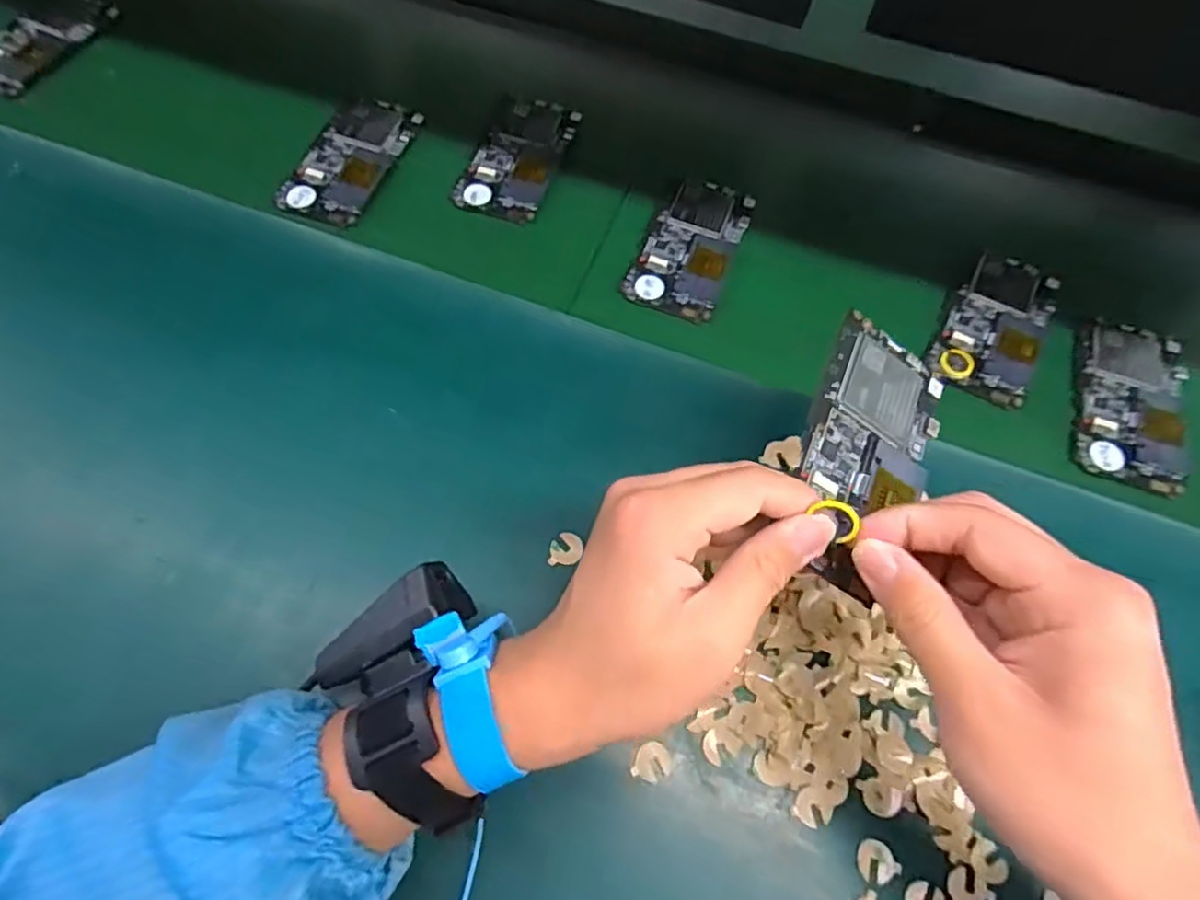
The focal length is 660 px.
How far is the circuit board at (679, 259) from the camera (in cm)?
47.1
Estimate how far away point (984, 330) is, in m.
0.446
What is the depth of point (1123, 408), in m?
0.422
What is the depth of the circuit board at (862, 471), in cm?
29.5
